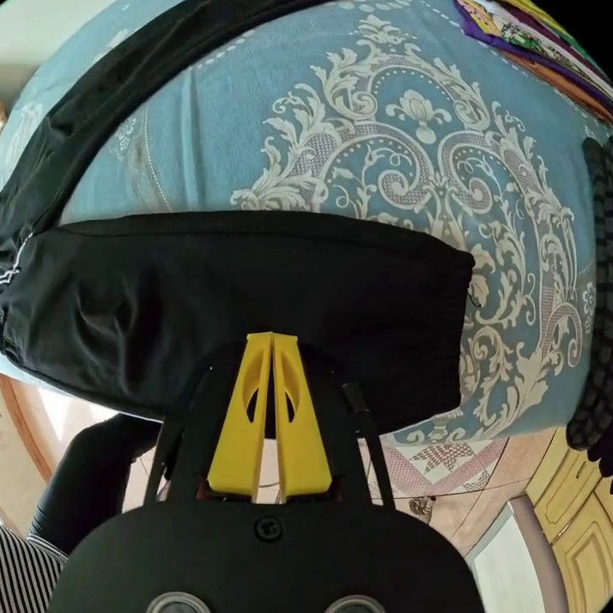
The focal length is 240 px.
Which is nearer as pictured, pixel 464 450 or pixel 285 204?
pixel 285 204

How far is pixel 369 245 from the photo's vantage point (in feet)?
0.680

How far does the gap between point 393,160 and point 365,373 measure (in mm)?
200

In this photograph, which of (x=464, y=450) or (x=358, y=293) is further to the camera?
(x=464, y=450)

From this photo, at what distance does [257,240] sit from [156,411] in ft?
0.831

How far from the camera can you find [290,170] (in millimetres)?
220

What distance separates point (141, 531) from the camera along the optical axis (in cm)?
2.9

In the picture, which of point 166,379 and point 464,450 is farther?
point 464,450

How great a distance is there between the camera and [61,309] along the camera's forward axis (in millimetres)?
273

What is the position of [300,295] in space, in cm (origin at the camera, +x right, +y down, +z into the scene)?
(-0.5, -1.0, 22.2)

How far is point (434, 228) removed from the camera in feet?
0.688

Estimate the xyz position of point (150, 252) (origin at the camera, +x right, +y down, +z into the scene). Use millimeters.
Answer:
(-176, -68, 240)

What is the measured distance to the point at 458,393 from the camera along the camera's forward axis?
190 millimetres

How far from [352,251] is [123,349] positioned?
295 mm

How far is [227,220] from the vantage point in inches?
8.87

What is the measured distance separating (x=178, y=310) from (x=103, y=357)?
16.5 cm

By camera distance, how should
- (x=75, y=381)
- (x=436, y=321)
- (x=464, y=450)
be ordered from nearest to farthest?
(x=436, y=321), (x=75, y=381), (x=464, y=450)

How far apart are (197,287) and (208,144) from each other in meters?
0.162

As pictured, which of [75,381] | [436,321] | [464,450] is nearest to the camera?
[436,321]

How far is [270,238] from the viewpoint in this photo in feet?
0.727

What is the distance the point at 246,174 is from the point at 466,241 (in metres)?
0.222

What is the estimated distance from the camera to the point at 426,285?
19.8 centimetres

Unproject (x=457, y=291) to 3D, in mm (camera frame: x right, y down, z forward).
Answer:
(132, -17, 193)
